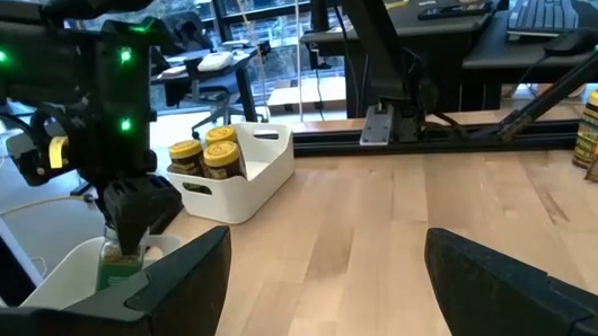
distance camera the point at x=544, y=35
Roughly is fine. 0.85 meters
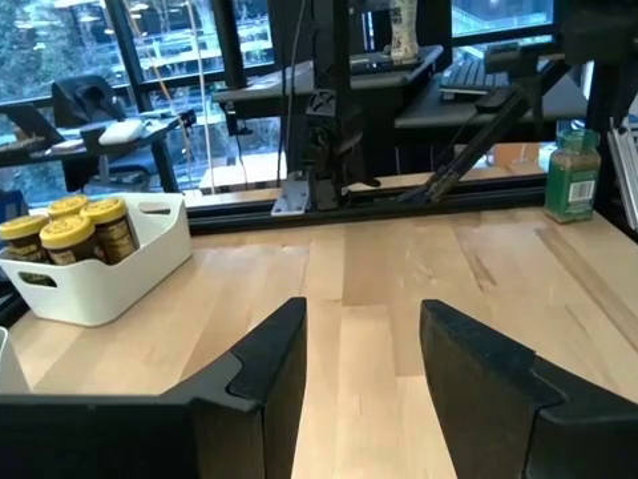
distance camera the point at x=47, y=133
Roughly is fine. 1.98 meters
